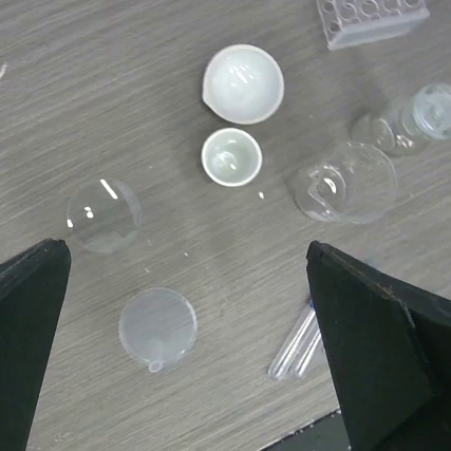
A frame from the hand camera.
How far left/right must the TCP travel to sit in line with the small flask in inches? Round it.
6 in to the right

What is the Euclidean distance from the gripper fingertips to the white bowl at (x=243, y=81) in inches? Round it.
9 in

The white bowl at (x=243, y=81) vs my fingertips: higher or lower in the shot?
higher

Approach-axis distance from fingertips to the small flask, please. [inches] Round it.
5 in

